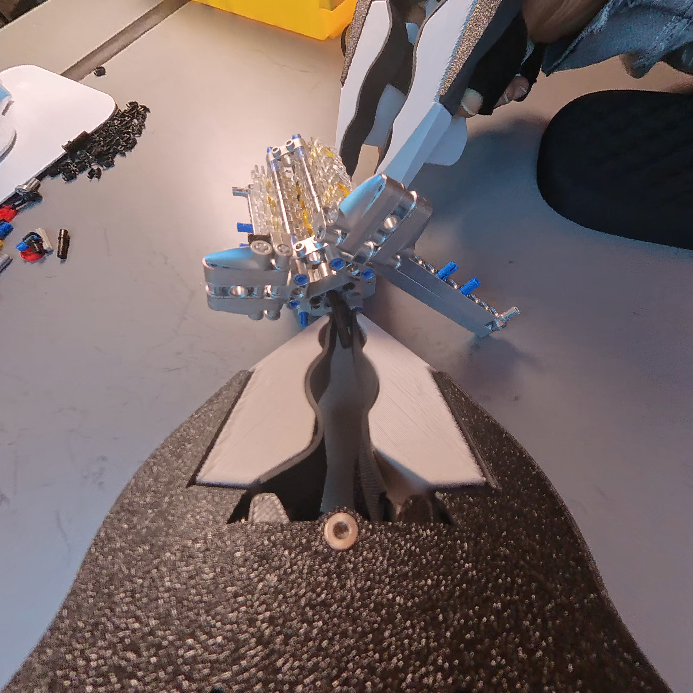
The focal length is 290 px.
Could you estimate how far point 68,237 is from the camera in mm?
217

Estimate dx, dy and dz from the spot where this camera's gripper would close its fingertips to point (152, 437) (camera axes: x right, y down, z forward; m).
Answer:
(-0.108, 0.065, 0.009)

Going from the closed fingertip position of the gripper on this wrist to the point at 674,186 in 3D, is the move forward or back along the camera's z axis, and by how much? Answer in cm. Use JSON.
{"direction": "forward", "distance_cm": 2.6}

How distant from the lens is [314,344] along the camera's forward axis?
0.110 meters

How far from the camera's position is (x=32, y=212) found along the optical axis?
0.230 m

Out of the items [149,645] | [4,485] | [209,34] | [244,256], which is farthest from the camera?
[209,34]

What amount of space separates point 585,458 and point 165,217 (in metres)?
0.309

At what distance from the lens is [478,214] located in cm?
20.5

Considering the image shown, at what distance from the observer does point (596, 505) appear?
0.137m

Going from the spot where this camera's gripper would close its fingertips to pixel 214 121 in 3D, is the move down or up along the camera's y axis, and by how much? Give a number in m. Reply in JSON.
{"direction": "up", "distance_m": 0.186}

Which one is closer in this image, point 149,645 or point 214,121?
point 149,645

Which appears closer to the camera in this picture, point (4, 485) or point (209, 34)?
point (4, 485)

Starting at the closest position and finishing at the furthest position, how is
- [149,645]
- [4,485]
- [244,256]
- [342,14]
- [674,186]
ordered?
[149,645], [244,256], [4,485], [674,186], [342,14]

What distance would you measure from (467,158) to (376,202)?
7.10 inches

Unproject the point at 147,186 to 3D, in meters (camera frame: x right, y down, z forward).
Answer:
(-0.160, -0.129, 0.234)

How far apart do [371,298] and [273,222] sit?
0.076 meters

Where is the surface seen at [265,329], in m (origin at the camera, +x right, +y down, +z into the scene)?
(-0.051, -0.011, 0.182)

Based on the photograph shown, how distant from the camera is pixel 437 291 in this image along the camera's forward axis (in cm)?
14.0

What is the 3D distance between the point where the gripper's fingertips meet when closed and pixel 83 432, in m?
0.162

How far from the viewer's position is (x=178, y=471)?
0.216ft

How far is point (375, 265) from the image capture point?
0.394 ft

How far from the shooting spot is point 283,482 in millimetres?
66

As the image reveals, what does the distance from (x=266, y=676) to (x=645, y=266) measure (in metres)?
0.261

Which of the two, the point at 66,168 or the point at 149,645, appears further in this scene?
the point at 66,168

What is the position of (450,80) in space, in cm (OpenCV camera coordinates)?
(4.8, -12.3, 13.5)

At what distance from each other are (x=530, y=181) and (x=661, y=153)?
0.073 metres

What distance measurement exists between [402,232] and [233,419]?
0.278ft
